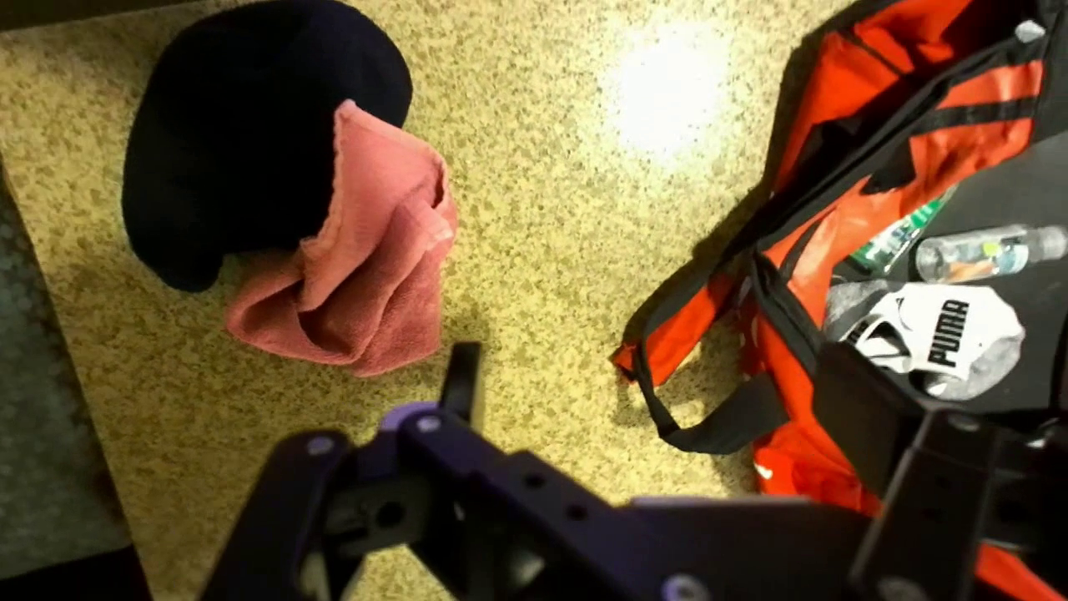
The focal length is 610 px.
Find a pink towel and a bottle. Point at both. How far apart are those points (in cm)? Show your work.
Pink towel: at (335, 305), depth ≈ 41.3 cm
Bottle: at (973, 255), depth ≈ 44.3 cm
Offset in the image plane ≈ 45.3 cm
Depth offset = 44.3 - 41.3 = 3.0 cm
Total distance = √(offset in the image plane² + depth offset²) = √(45.3² + 3.0²) = 45.4 cm
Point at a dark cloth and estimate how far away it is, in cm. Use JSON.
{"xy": [228, 176], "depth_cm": 36.7}
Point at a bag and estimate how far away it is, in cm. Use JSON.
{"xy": [936, 93], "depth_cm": 36.7}
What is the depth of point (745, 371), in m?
0.474
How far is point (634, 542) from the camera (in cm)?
7.7
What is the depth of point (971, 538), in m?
0.081
